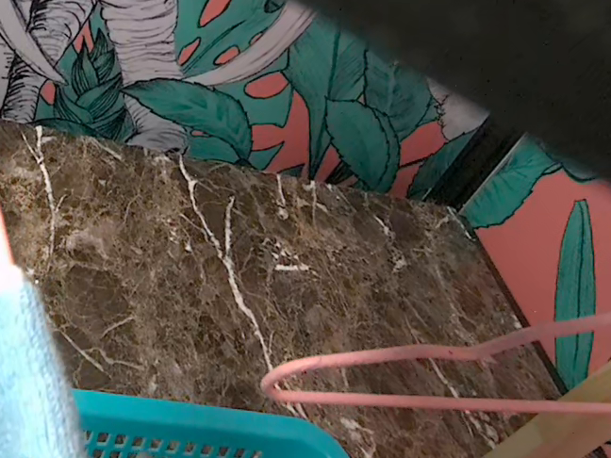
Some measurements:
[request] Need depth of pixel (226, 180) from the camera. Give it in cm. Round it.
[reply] Roughly 71 centimetres.
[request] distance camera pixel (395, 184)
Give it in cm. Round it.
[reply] Roughly 90 centimetres.
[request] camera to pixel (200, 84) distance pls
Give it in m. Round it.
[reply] Roughly 0.71 metres.
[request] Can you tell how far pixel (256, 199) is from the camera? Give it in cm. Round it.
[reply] Roughly 72 centimetres.
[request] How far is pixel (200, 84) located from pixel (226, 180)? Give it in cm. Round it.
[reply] Roughly 10 centimetres.
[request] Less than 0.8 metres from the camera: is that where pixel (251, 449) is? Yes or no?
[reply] Yes.
